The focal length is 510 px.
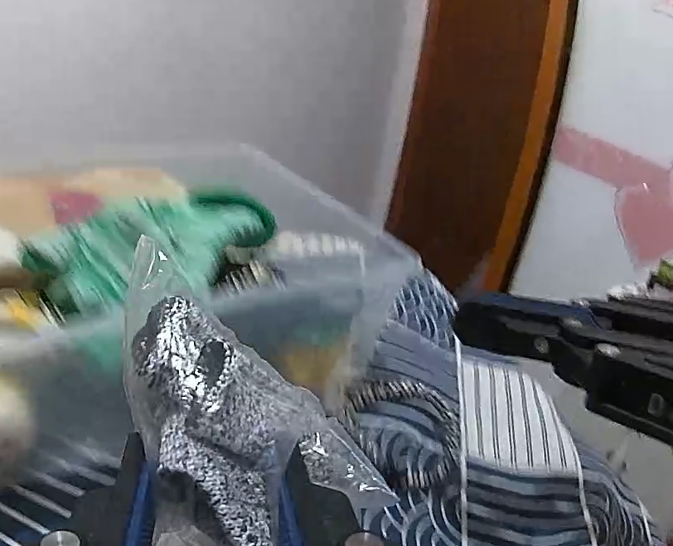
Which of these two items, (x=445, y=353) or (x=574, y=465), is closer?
(x=574, y=465)

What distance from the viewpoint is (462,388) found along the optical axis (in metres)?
0.289

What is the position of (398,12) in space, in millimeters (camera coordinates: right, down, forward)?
(340, -1187, 2133)

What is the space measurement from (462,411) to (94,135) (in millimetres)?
1505

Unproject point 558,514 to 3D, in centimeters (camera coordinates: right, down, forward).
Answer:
(11.9, 11.5, 22.1)

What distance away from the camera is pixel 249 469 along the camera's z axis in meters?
0.110

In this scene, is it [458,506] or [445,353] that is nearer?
[458,506]

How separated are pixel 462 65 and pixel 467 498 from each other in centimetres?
216.7

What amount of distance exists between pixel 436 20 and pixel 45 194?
2276 millimetres

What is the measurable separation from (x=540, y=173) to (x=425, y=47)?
1.165 meters

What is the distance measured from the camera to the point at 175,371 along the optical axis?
108 millimetres

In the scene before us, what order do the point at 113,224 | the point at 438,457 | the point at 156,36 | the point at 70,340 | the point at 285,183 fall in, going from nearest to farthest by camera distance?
1. the point at 70,340
2. the point at 113,224
3. the point at 438,457
4. the point at 285,183
5. the point at 156,36

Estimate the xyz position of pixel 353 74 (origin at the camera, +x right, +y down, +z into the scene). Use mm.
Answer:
(105, -848, 2094)

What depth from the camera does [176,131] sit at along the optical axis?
1631 mm

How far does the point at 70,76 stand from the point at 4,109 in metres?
0.221

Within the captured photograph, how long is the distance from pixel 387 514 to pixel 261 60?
1.805m

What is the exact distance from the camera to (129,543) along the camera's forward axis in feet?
0.230

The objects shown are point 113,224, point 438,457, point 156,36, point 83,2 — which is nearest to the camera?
point 113,224

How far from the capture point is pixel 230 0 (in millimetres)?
1558

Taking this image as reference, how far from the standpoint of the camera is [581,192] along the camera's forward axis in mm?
1240

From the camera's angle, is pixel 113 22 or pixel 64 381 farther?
pixel 113 22

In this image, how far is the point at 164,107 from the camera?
156.3 centimetres

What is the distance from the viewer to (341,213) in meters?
0.270
